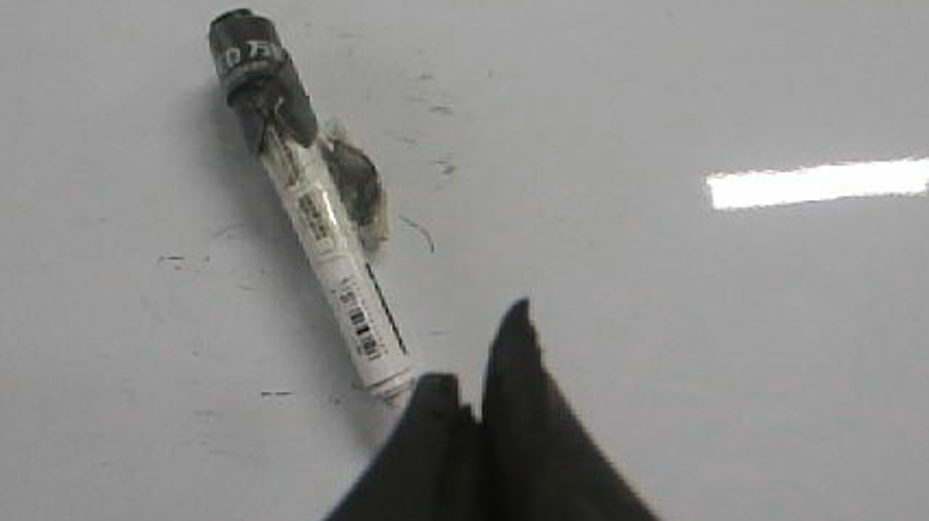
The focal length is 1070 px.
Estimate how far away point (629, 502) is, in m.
0.091
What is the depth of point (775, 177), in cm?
32.1
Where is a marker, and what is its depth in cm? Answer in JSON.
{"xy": [258, 77], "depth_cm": 29.5}
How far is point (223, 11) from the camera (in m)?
0.329
